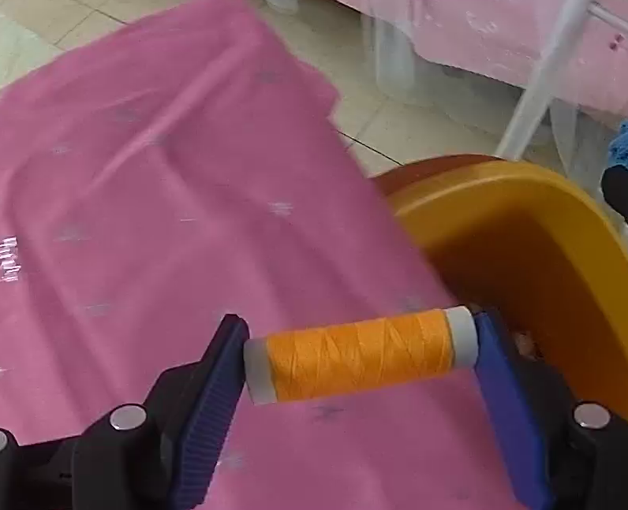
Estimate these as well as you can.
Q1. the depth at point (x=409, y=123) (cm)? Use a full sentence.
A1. Looking through the camera, point (x=409, y=123) is about 113.4 centimeters away.

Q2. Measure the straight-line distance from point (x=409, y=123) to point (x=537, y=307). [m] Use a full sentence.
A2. distance from point (x=409, y=123) to point (x=537, y=307) is roughly 0.788 meters

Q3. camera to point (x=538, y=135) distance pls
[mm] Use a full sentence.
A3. Relative to the camera, point (x=538, y=135) sits at a depth of 1088 millimeters.

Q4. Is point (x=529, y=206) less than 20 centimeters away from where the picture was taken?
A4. no

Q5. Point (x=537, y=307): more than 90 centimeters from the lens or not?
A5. no

